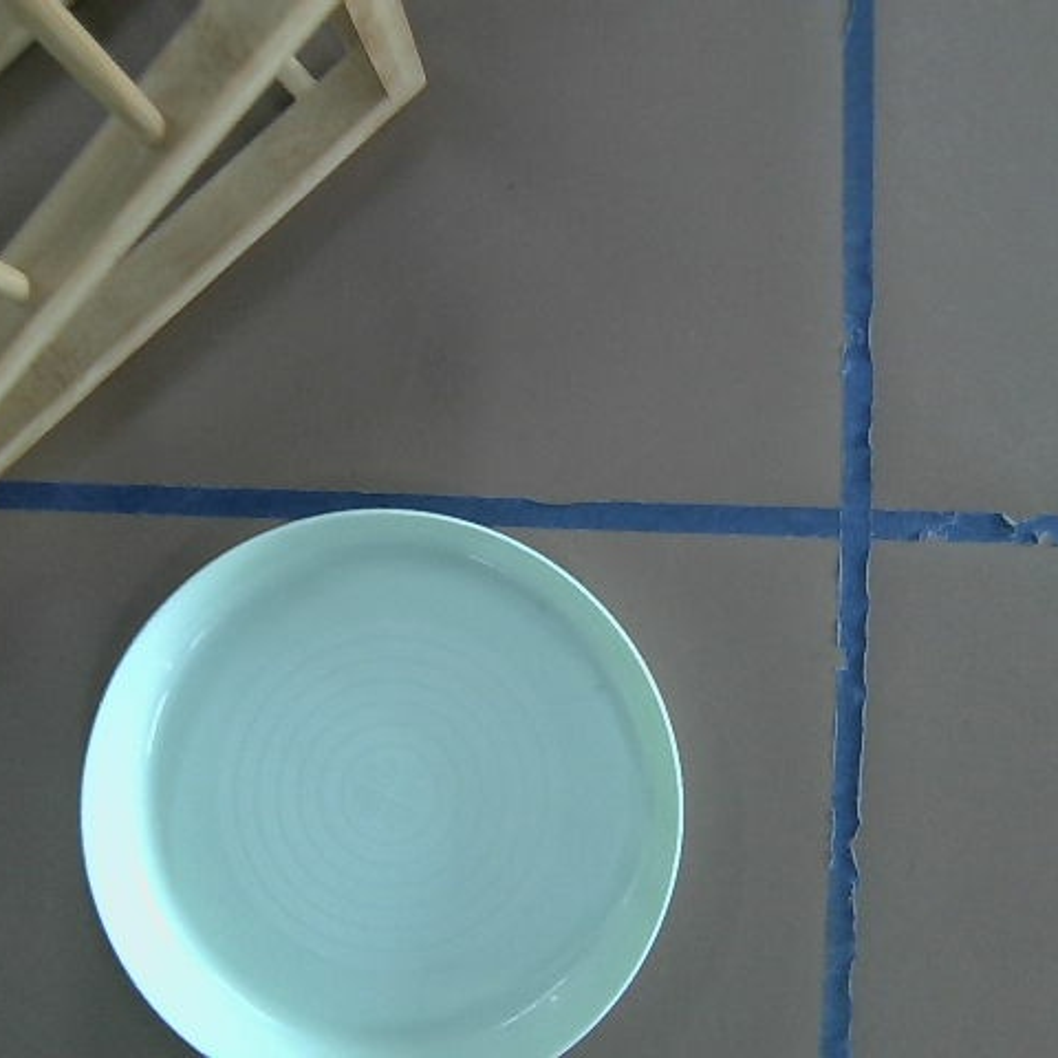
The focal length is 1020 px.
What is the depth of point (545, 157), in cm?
33.8
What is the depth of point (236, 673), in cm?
33.2
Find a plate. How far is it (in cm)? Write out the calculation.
Pixel: (382, 794)
Edge pixels: (82, 784), (679, 784)
Apparent size = 679 - 82 = 597 px
True size: about 19.0 cm
Depth = focal length * true size / apparent size = 1020 * 19.0 / 597 = 32.5 cm
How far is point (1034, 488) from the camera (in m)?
0.330
